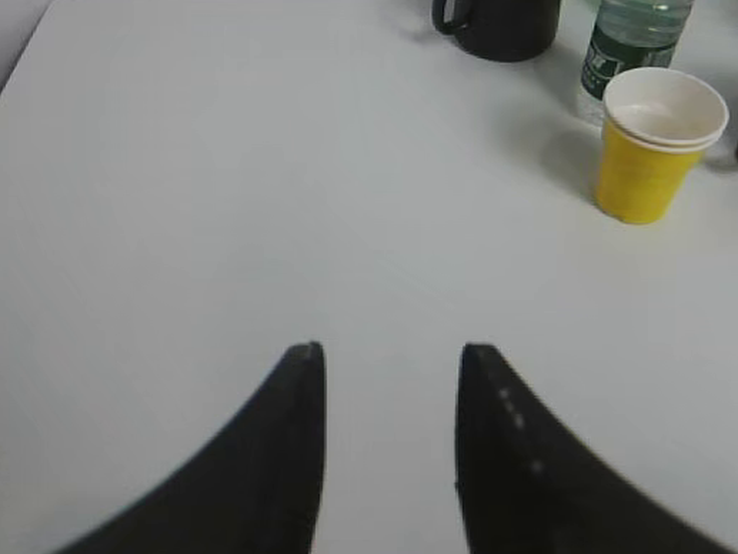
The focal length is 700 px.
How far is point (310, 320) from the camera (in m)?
0.411
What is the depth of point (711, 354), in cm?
39.6
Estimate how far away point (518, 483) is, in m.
0.085
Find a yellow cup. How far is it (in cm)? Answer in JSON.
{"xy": [664, 116], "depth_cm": 45.2}
